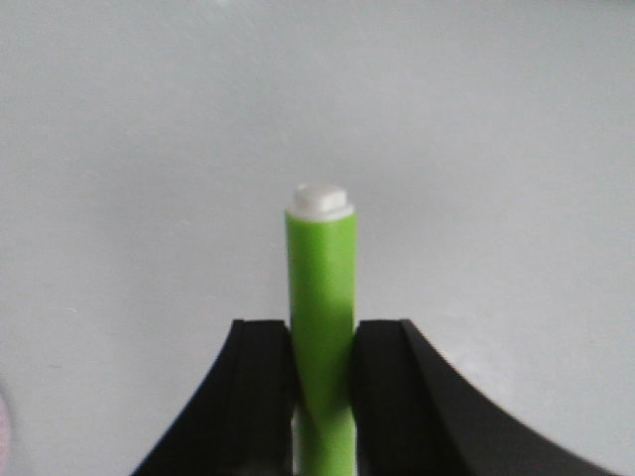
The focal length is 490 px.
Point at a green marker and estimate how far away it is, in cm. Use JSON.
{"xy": [320, 217], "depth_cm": 9.3}
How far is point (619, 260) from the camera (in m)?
0.201
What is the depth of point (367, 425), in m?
0.081
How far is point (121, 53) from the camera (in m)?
0.208
